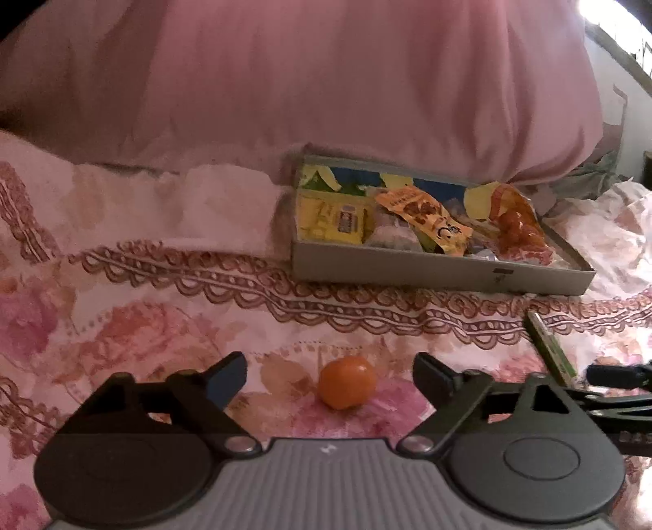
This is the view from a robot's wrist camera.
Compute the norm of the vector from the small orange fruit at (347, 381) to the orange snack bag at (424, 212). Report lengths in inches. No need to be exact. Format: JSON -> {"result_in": 8}
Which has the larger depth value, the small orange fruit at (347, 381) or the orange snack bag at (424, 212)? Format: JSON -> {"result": "orange snack bag"}
